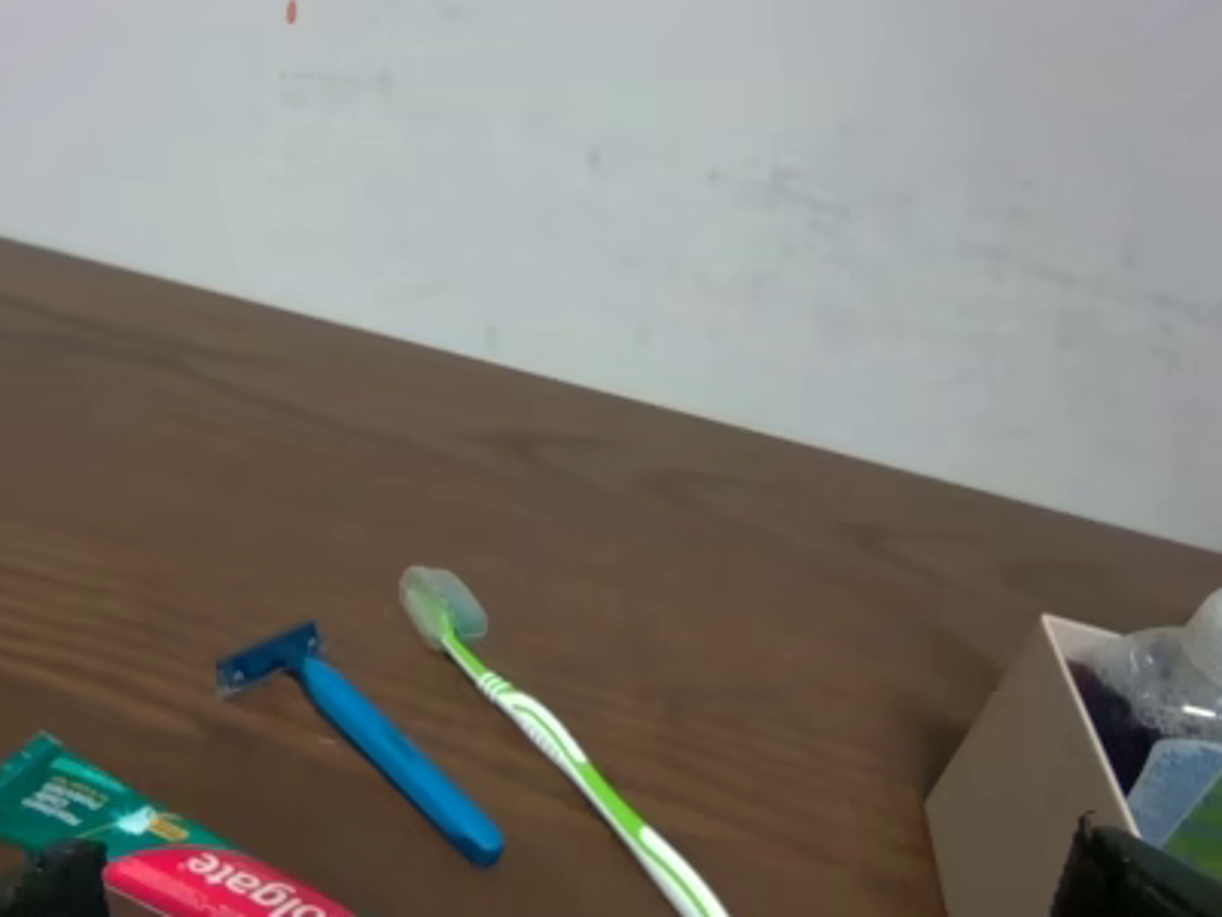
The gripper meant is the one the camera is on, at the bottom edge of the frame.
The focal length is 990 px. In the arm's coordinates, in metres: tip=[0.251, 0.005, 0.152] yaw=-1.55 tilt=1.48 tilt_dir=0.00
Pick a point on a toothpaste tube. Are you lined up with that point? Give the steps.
Toothpaste tube: at (47, 802)
Spot straight below the gripper: below the image
Offset right in the image: about -0.106 m
Offset up in the image: about 0.129 m
Image right, in the arm's axes = (cos(yaw), sin(yaw)) = (cos(-1.55), sin(-1.55)) = (0.021, -1.000)
Image up, in the arm's axes = (-sin(yaw), cos(yaw)) = (1.000, 0.021)
Move = offset right * image right + offset up * image up = -0.106 * (0.021, -1.000) + 0.129 * (1.000, 0.021) = (0.127, 0.109) m
New position = tip + move = (0.251, 0.005) + (0.127, 0.109) = (0.378, 0.114) m
Distance to move = sqrt(0.127^2 + 0.109^2) = 0.167 m
Lined up (within 0.02 m)? 0.167 >= 0.02, so no
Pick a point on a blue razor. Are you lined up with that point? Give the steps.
Blue razor: at (291, 653)
Spot straight below the gripper: below the image
Offset right in the image: about -0.059 m
Offset up in the image: about 0.208 m
Image right, in the arm's axes = (cos(yaw), sin(yaw)) = (cos(-1.55), sin(-1.55)) = (0.021, -1.000)
Image up, in the arm's axes = (-sin(yaw), cos(yaw)) = (1.000, 0.021)
Move = offset right * image right + offset up * image up = -0.059 * (0.021, -1.000) + 0.208 * (1.000, 0.021) = (0.207, 0.063) m
New position = tip + move = (0.251, 0.005) + (0.207, 0.063) = (0.458, 0.068) m
Distance to move = sqrt(0.207^2 + 0.063^2) = 0.216 m
Lined up (within 0.02 m)? 0.216 >= 0.02, so no
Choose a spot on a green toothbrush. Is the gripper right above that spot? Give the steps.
Green toothbrush: at (440, 604)
Spot straight below the gripper: below the image
Offset right in the image: about -0.011 m
Offset up in the image: about 0.249 m
Image right, in the arm's axes = (cos(yaw), sin(yaw)) = (cos(-1.55), sin(-1.55)) = (0.021, -1.000)
Image up, in the arm's axes = (-sin(yaw), cos(yaw)) = (1.000, 0.021)
Move = offset right * image right + offset up * image up = -0.011 * (0.021, -1.000) + 0.249 * (1.000, 0.021) = (0.249, 0.016) m
New position = tip + move = (0.251, 0.005) + (0.249, 0.016) = (0.500, 0.021) m
Distance to move = sqrt(0.249^2 + 0.016^2) = 0.250 m
Lined up (within 0.02 m)? 0.250 >= 0.02, so no
